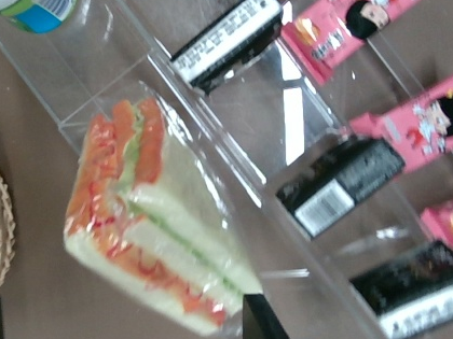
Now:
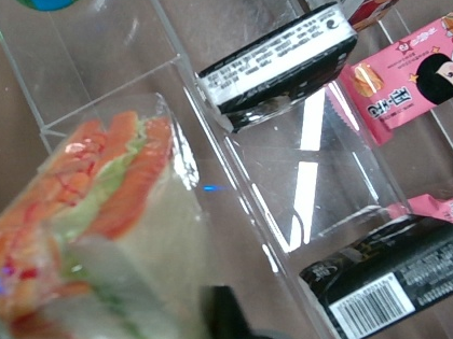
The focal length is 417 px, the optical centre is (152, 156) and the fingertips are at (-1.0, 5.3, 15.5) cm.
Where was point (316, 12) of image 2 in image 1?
out of view
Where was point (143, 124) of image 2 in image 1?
[137, 107]
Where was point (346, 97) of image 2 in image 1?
[290, 50]
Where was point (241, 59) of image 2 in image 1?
[200, 42]
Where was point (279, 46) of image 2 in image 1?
[227, 27]
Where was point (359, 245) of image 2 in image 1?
[314, 165]
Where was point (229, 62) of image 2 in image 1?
[191, 46]
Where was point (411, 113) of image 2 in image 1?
[345, 52]
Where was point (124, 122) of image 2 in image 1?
[122, 110]
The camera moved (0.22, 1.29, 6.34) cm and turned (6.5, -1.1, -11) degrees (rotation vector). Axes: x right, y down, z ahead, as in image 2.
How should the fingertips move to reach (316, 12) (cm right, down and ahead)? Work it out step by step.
Match in image 1: out of view, so can't triangulate
Depth ~ 19.6 cm
Right of the camera ~ 7.8 cm
Down from the camera ~ -6.9 cm
From the fingertips = (right, down, depth) - fingertips = (7.8, -6.9, 19.6) - (-1.0, 5.3, 15.5) = (8.8, -12.2, 4.1) cm
Between the fingers? no
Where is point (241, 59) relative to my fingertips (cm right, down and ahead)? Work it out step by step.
Match in image 1: (200, 42)
Lens distortion: small
With the camera's turn undone = (200, 42) rotated by (-6.5, 1.1, 11) degrees = (223, 103)
Parallax in y = 103 - 59 = 44 px
Pixels from centre = 103 - 156 = -53 px
Depth = (focal length * move down - pixels from centre * move ahead) / parallax = (417 * 1.29 - (-53) * 6.34) / 44 = (537.93 - (-336.02)) / 44 = 873.95 / 44 = 19.9 cm
Right of the camera = (x - centre x) * depth / focal length = (241 - 152) * 19.9 / 417 = 4.2 cm
Down from the camera = (y - centre y) * depth / focal length = (59 - 156) * 19.9 / 417 = -4.6 cm
From the fingertips = (right, down, depth) - fingertips = (4.2, -4.6, 19.9) - (-1.0, 5.3, 15.5) = (5.2, -9.9, 4.4) cm
Between the fingers? no
